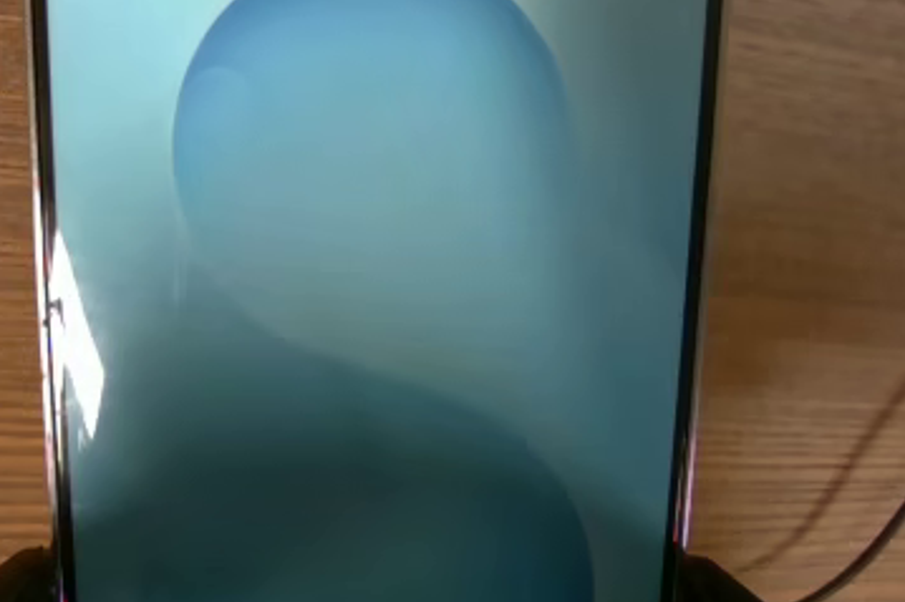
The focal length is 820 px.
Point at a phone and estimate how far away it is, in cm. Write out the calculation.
Position in the image: (379, 44)
Endpoints: (44, 307), (697, 307)
Size in the image = 697 - 44 = 653 px
Real size ≈ 6.7 cm
Depth = focal length × real size / size in the image = 820 × 6.7 / 653 = 8.4 cm
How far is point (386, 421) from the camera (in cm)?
8.4
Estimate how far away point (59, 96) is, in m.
0.077
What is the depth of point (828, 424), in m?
0.251
